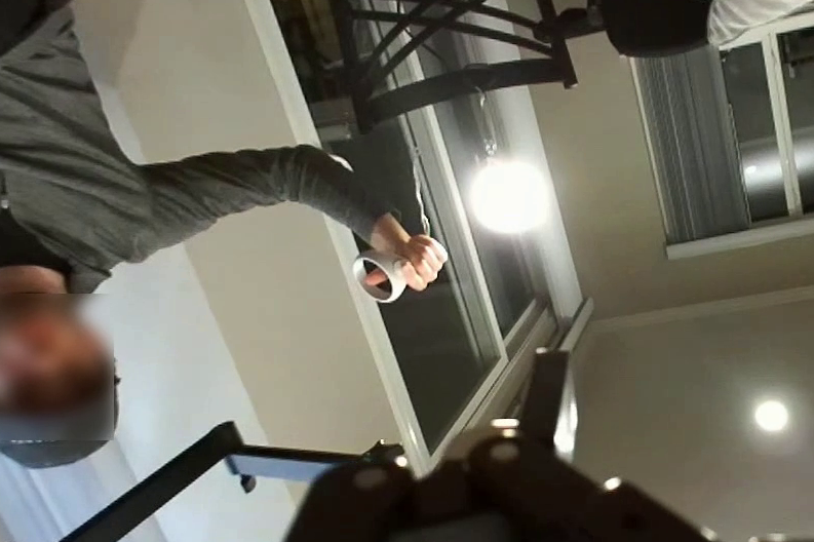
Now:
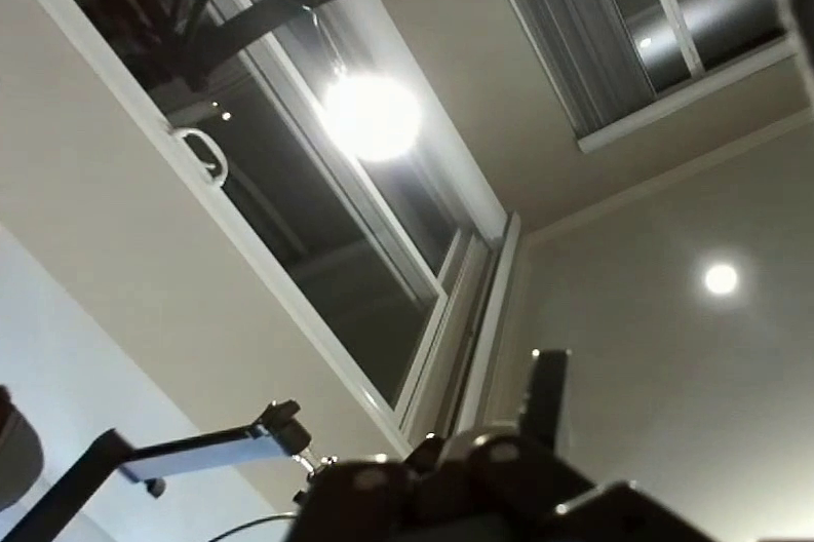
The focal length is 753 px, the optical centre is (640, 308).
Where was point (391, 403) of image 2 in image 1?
[430, 445]
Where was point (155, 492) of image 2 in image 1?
[246, 487]
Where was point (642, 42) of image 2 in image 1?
[748, 169]
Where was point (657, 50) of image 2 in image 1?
[761, 181]
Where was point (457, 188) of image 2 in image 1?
[545, 264]
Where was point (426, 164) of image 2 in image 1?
[523, 237]
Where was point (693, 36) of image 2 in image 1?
[799, 176]
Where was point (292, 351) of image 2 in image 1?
[361, 378]
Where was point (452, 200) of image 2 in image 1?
[537, 273]
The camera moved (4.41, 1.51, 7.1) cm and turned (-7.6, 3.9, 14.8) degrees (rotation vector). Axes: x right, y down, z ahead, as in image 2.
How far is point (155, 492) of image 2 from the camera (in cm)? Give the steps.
Match in image 1: (246, 487)
Lens distortion: small
Without the rotation = (246, 487) rotated by (7.6, -3.9, -14.8) degrees = (240, 490)
Parallax in x = 240 - 155 = 85 px
Pixels from centre = 240 - 640 = -400 px
Depth = (focal length × move right - pixels from centre × move ahead) / parallax = (753 × 4.41 - (-400) × 7.1) / 85 = (3320.73 - (-2840)) / 85 = 6160.73 / 85 = 72.5 cm
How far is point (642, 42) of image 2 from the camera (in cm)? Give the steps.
Match in image 1: (748, 169)
Lens distortion: small
Without the rotation = (748, 169) rotated by (7.6, -3.9, -14.8) degrees = (646, 47)
Parallax in y = 47 - 42 = 5 px, too small to triangulate
Depth ≈ 411.4 cm
